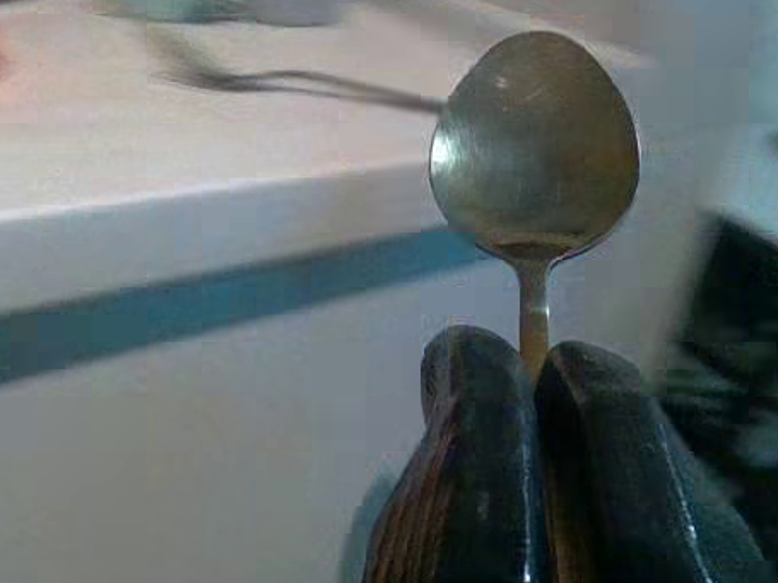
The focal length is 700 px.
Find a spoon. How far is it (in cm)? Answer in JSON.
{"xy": [534, 137], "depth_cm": 13.5}
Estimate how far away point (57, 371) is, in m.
0.256
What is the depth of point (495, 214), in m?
0.132
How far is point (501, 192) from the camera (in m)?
0.133
